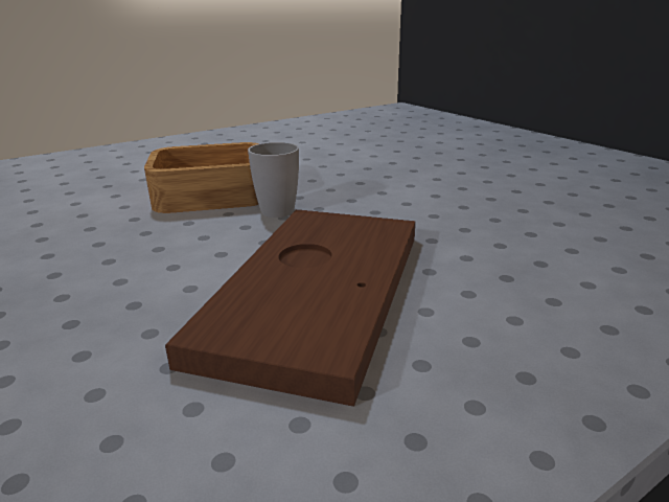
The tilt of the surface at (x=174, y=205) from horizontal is 90 deg.
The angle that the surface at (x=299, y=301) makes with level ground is 0 deg.
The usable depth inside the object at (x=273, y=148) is 5.9 centimetres.
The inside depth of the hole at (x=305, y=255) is 0.4 centimetres.
